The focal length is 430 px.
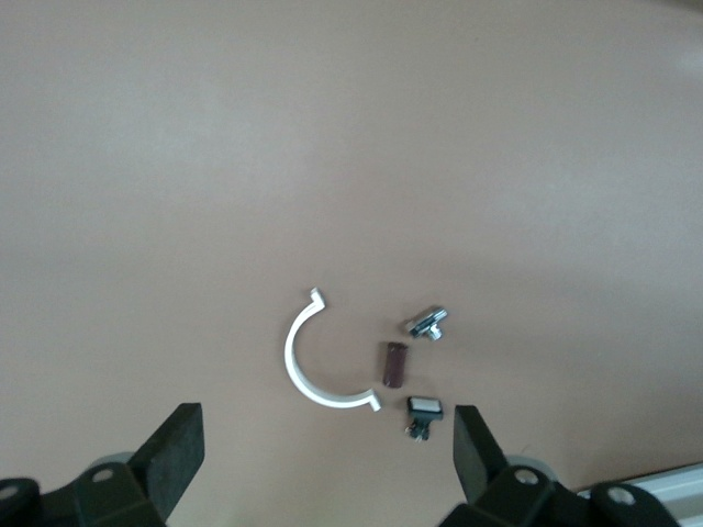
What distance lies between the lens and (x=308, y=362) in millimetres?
630

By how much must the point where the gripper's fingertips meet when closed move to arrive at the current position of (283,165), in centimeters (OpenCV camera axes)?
(-8.7, -20.4, 42.0)

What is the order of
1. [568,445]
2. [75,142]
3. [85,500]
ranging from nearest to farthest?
[85,500] < [75,142] < [568,445]

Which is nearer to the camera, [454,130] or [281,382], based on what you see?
[454,130]

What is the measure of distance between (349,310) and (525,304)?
0.845ft

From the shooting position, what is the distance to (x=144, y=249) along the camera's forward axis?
0.599 metres

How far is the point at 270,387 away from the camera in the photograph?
2.084ft

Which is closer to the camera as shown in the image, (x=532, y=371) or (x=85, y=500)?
(x=85, y=500)

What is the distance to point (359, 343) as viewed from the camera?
62.7 centimetres

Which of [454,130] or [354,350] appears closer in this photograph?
[454,130]

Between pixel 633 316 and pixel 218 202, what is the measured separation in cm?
62.7

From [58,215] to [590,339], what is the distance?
31.03 inches

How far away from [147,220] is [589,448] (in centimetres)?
74.8

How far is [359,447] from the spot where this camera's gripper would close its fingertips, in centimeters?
53.4

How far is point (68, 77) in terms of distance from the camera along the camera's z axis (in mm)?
561

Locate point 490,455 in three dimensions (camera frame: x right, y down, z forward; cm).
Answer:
(3.7, 5.1, 11.6)

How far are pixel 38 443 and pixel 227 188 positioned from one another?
19.23 inches

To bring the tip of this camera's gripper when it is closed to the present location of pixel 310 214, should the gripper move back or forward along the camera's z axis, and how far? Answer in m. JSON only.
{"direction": "forward", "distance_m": 0.432}

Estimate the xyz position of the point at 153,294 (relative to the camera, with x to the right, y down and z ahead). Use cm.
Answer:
(-29.0, 3.8, 61.0)

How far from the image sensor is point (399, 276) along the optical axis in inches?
24.09

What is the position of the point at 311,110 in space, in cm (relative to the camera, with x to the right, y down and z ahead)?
(-5.9, -21.3, 57.3)

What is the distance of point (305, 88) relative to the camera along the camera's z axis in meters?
0.569

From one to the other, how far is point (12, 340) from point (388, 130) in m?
0.621

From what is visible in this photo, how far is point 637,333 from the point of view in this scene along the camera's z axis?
632 millimetres

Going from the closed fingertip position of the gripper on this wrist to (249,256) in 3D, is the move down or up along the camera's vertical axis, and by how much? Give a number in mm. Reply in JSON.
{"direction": "up", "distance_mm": 79}

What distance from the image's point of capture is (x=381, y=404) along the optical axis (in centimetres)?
64.2

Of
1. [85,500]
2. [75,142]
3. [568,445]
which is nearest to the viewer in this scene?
[85,500]
